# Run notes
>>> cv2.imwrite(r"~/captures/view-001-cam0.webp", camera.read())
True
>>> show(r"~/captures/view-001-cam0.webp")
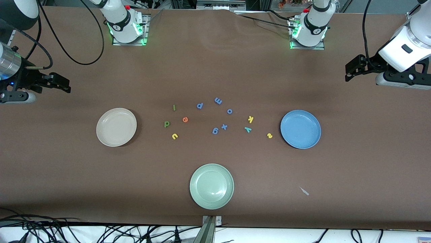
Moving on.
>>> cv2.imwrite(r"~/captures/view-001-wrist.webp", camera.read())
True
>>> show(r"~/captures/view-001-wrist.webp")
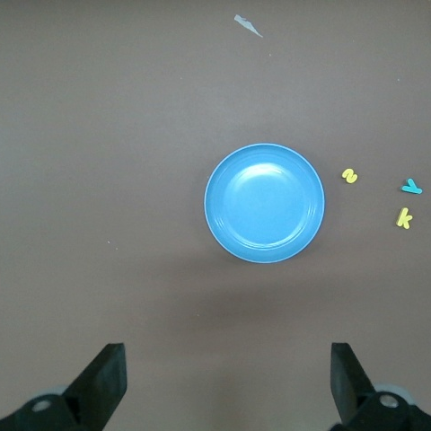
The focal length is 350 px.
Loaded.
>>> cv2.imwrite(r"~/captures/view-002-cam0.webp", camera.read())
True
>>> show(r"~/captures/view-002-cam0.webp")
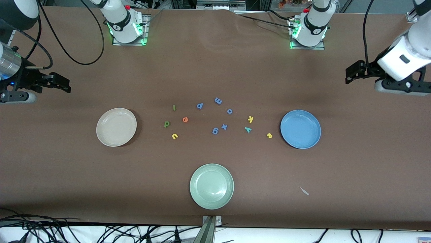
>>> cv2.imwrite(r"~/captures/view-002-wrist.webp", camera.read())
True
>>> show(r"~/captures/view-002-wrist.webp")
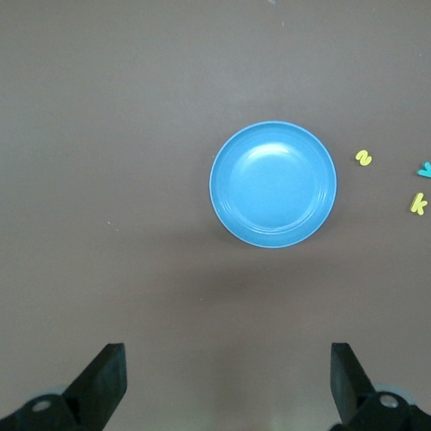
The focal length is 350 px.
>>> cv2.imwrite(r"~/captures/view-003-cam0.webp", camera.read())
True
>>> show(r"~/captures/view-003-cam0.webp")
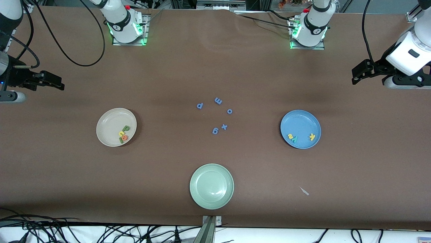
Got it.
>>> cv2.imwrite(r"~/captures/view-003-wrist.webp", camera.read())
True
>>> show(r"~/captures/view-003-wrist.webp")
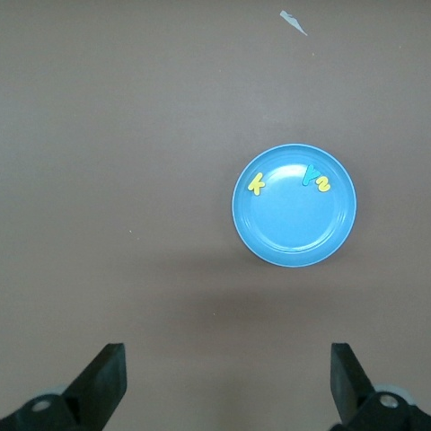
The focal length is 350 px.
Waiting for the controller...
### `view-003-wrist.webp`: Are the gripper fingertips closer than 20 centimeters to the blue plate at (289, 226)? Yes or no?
no

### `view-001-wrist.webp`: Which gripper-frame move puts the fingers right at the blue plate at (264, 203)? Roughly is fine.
right by 3 centimeters / up by 5 centimeters / forward by 43 centimeters

